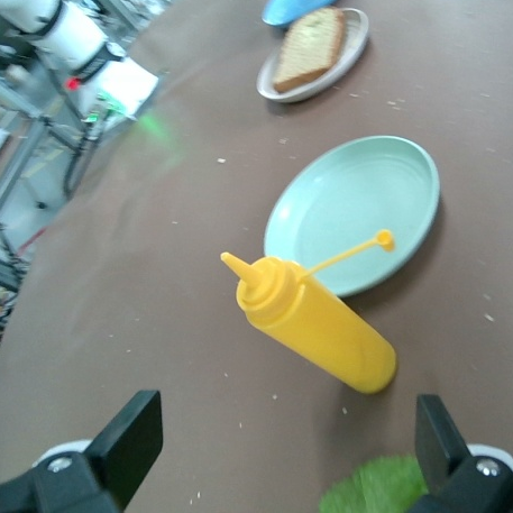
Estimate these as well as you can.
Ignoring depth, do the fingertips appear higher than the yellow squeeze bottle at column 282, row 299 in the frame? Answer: No.
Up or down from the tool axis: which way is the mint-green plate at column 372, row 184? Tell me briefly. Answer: It's up.
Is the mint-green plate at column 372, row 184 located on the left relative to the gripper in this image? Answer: No
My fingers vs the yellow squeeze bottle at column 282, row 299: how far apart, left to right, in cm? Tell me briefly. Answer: Probably 1.1 centimetres left.
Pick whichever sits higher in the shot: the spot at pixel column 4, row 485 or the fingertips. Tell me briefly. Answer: The fingertips are higher in the shot.
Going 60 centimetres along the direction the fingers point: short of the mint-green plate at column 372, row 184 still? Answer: No
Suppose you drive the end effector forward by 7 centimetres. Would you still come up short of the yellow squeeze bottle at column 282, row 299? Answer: Yes
